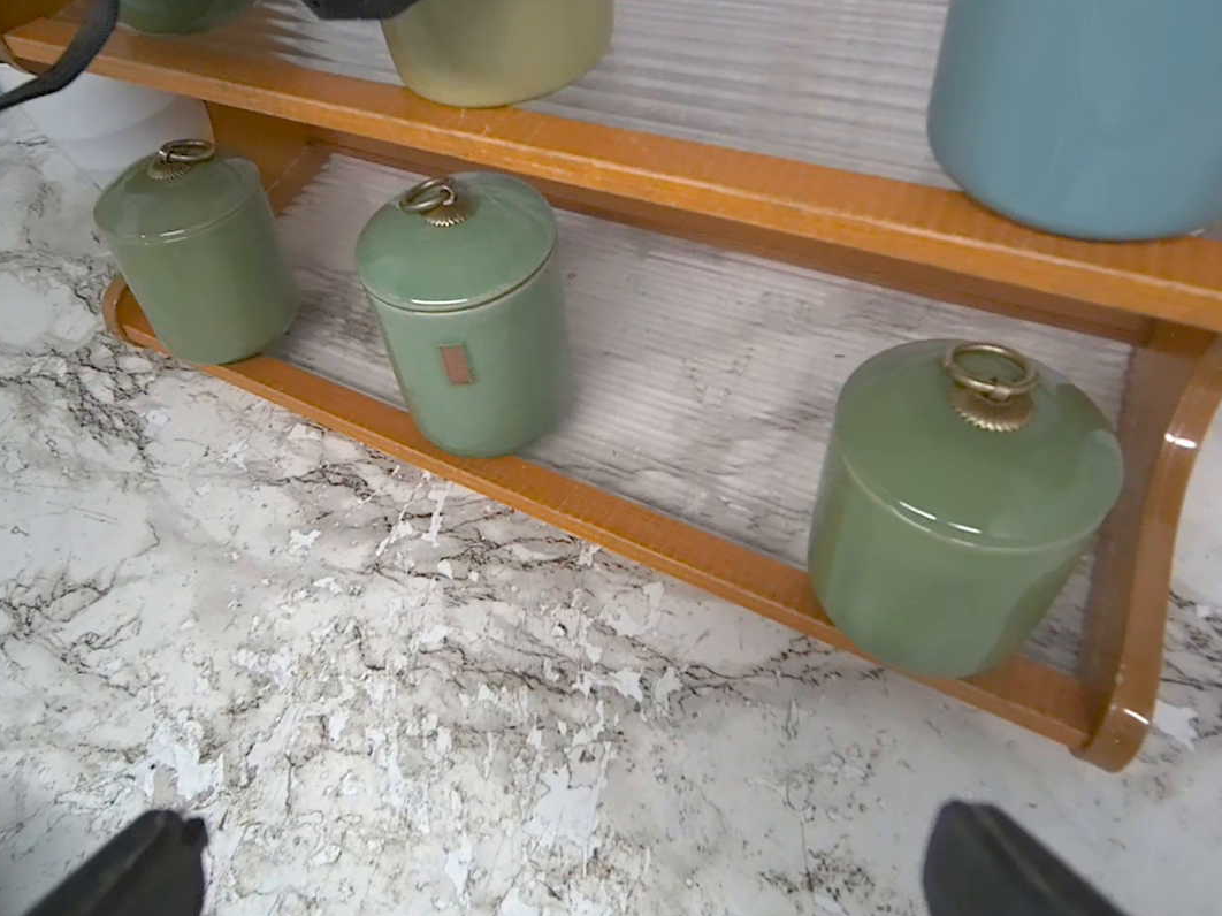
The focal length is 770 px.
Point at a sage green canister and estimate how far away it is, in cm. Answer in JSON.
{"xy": [974, 458], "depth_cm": 21.1}
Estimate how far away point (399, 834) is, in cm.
28.1
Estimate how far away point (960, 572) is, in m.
0.213
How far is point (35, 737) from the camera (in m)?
0.326
